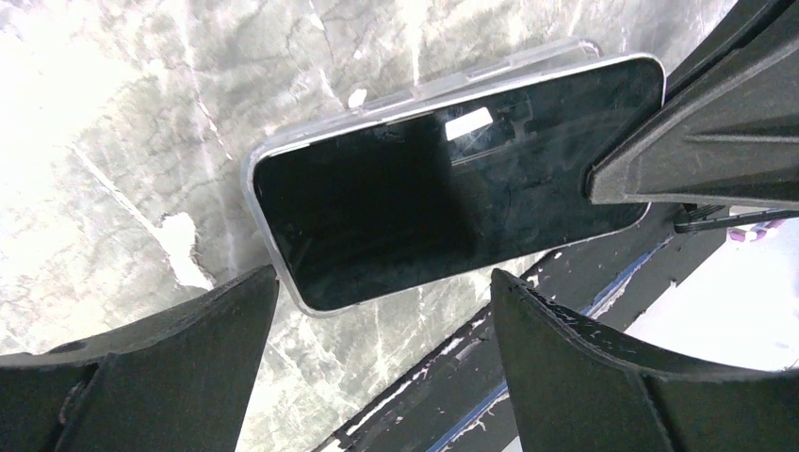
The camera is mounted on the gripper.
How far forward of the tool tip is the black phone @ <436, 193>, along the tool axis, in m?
0.023 metres
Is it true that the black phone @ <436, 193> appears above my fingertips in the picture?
yes
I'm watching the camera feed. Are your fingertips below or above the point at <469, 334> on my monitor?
above
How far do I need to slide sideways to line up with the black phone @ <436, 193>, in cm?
2.0 centimetres right
